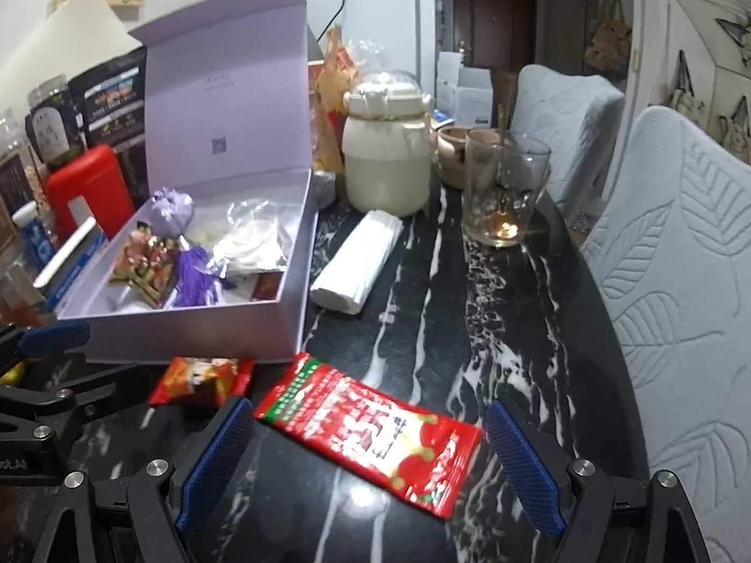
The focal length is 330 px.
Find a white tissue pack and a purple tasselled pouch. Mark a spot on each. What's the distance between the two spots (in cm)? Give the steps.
White tissue pack: pixel (359, 270), depth ≈ 27.5 cm
Purple tasselled pouch: pixel (172, 211), depth ≈ 28.4 cm
Gap in the image plane ≈ 20.5 cm
Depth gap = 28.4 − 27.5 = 0.9 cm
Distance = √(gap in the image plane² + depth gap²) = √(20.5² + 0.9²) = 20.5 cm
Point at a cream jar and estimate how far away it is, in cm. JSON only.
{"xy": [386, 155], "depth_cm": 30.3}
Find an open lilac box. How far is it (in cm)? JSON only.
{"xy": [207, 326], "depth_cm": 20.3}
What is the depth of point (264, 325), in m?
0.206
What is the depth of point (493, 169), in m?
0.269
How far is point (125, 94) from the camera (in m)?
0.279
